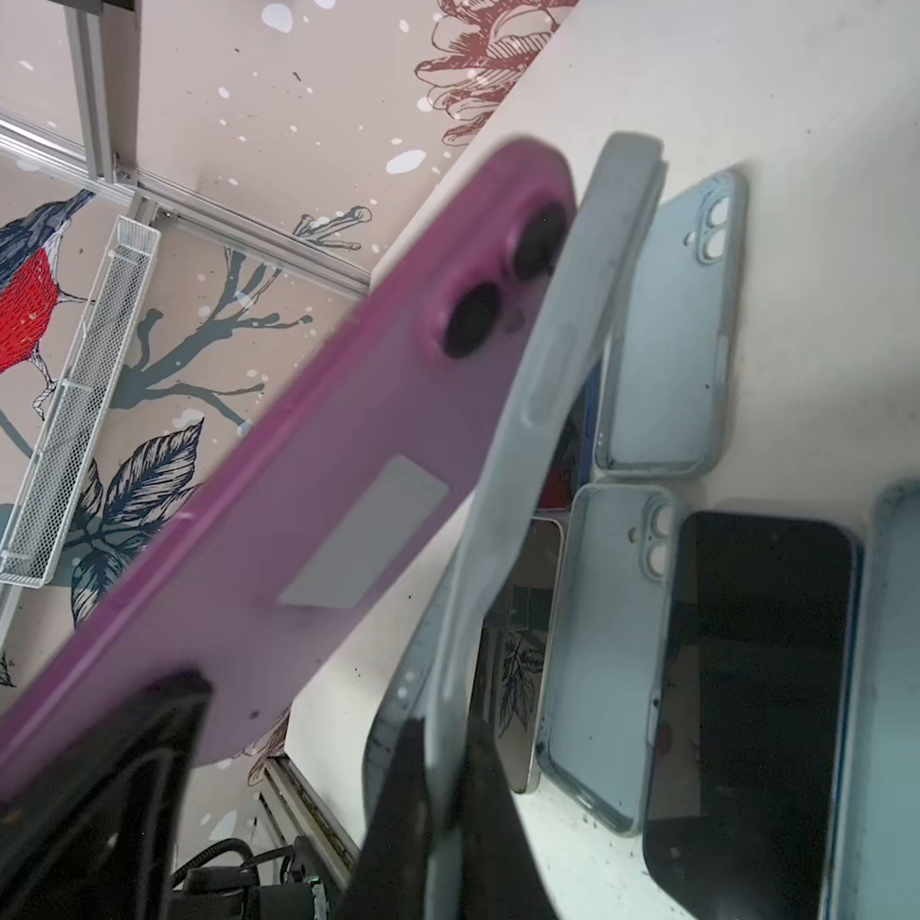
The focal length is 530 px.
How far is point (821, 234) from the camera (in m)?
0.226
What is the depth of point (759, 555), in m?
0.211
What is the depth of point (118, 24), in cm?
57.2
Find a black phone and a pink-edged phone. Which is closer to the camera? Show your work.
Black phone: pixel (766, 574), depth: about 20.6 cm
Pink-edged phone: pixel (330, 496), depth: about 10.0 cm
Comparison: 10.0 < 20.6
Closer to the camera: pink-edged phone
